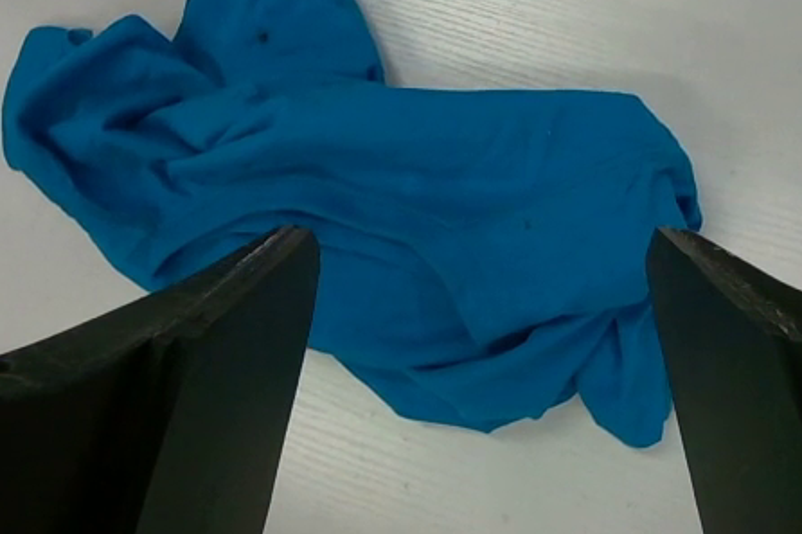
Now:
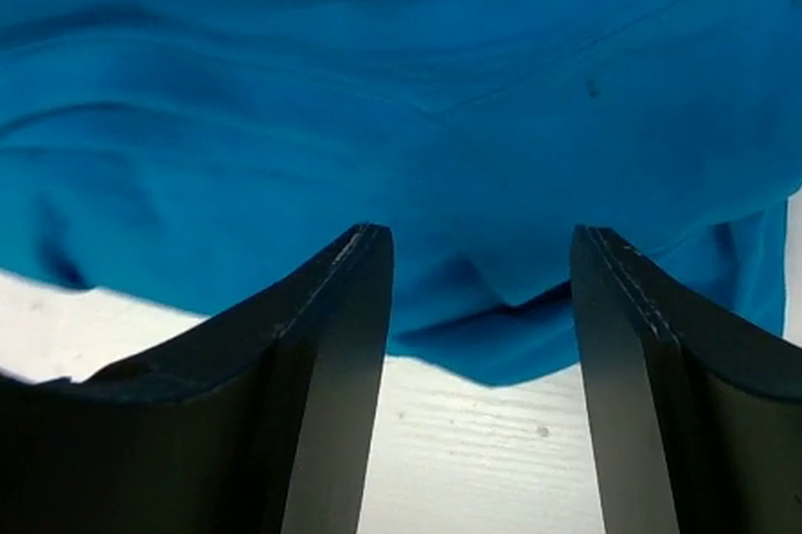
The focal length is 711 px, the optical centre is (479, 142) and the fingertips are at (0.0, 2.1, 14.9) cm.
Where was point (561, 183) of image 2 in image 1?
[509, 269]
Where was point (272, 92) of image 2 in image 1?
[375, 212]
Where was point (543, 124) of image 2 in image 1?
[503, 239]
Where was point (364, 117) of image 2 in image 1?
[417, 228]
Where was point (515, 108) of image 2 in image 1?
[490, 230]
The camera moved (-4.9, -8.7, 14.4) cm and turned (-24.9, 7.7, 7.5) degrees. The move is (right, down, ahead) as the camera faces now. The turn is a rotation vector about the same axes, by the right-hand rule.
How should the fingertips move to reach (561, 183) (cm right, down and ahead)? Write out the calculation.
Same point in image 1: (509, 269)
Lens distortion: small
Corrected for the turn = (509, 269) rotated by (24.9, -7.7, -7.5) degrees = (407, -44)
Disparity in y = -44 - 183 = -227 px
Pixels from centre = -44 - 142 = -186 px
Depth = (focal length · move down - pixels from centre · move ahead) / disparity = (711 · (-8.7) - (-186) · 14.4) / (-227) = (-6185.7 - (-2678.4)) / (-227) = -3507.3 / (-227) = 15.5 cm
Right of the camera = (x - centre x) · depth / focal length = (561 - 479) · 15.5 / 711 = 1.8 cm
Down from the camera = (y - centre y) · depth / focal length = (183 - 142) · 15.5 / 711 = 0.9 cm
From the fingertips = (right, down, depth) - fingertips = (1.8, 0.9, 15.5) - (0.0, 2.1, 14.9) = (1.8, -1.2, 0.6) cm
Would closing now pinch that exact spot? maybe
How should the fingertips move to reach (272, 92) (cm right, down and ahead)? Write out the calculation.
Same point in image 1: (375, 212)
Lens distortion: small
Corrected for the turn = (375, 212) rotated by (24.9, -7.7, -7.5) degrees = (255, -87)
Disparity in y = -87 - 92 = -179 px
Pixels from centre = -87 - 142 = -229 px
Depth = (focal length · move down - pixels from centre · move ahead) / disparity = (711 · (-8.7) - (-229) · 14.4) / (-179) = (-6185.7 - (-3297.6)) / (-179) = -2888.1 / (-179) = 16.1 cm
Right of the camera = (x - centre x) · depth / focal length = (272 - 479) · 16.1 / 711 = -4.7 cm
Down from the camera = (y - centre y) · depth / focal length = (92 - 142) · 16.1 / 711 = -1.1 cm
From the fingertips = (right, down, depth) - fingertips = (-4.7, -1.1, 16.1) - (0.0, 2.1, 14.9) = (-4.7, -3.2, 1.2) cm
Would closing now pinch that exact spot? no
